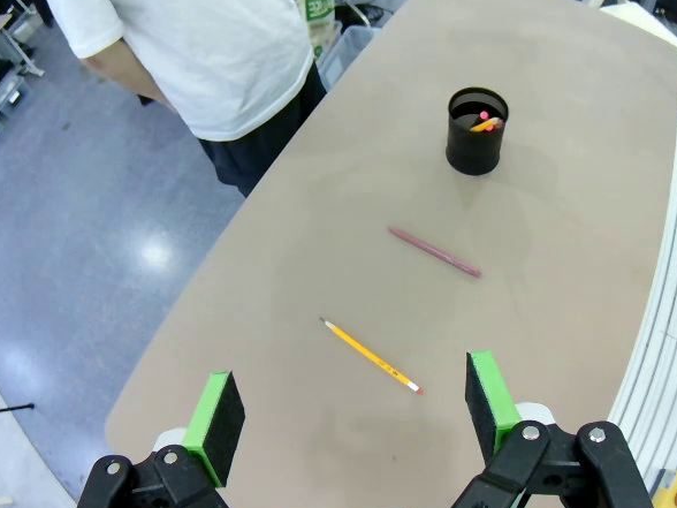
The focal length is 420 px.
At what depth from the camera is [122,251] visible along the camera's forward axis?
1.876 metres

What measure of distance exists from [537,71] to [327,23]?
1437 mm

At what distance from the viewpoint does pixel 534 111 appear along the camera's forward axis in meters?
0.609

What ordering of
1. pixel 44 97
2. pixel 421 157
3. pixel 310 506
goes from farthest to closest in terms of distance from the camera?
pixel 44 97
pixel 421 157
pixel 310 506

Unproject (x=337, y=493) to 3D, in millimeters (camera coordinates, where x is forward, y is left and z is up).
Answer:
(452, 2, -291)

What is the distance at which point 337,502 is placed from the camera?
0.447 meters

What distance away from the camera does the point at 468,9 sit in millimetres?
738

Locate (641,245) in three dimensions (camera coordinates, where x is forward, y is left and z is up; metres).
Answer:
(0.489, -0.434, 0.012)

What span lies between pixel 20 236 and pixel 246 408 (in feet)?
8.233

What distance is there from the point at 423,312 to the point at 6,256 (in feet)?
8.984

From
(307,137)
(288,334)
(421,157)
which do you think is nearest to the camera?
(288,334)

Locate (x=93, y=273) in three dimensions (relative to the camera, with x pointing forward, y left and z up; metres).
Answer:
(1.866, 1.238, -0.098)

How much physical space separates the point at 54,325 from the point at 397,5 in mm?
2621

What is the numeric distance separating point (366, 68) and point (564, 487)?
2.440 feet

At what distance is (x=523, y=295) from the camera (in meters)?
0.503

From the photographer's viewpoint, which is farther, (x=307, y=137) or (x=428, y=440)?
(x=307, y=137)

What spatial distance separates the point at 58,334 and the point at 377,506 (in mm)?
1996

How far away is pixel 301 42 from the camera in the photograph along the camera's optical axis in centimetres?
80.7

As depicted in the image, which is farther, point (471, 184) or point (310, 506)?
point (471, 184)

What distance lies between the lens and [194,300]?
0.595 m

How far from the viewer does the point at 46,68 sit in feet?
9.773

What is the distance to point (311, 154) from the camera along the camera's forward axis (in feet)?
2.150

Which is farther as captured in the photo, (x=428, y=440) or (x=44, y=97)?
(x=44, y=97)
